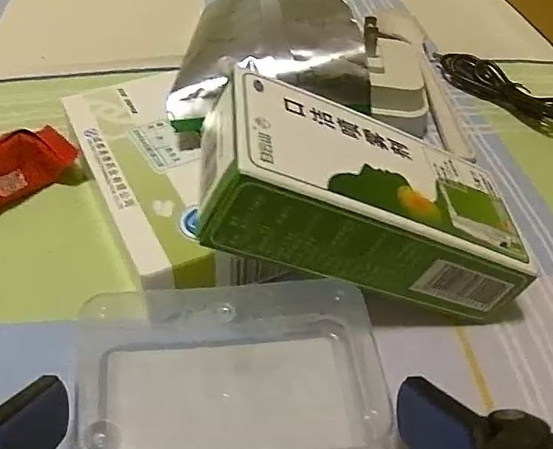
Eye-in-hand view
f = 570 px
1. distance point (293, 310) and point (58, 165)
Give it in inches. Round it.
roughly 5 inches
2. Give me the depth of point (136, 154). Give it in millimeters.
roughly 219 millimeters
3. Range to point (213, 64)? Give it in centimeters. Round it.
roughly 23 centimeters
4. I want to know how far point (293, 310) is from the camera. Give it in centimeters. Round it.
roughly 18 centimeters
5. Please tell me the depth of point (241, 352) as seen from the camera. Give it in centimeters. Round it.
roughly 17 centimeters
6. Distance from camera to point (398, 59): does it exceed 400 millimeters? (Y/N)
N
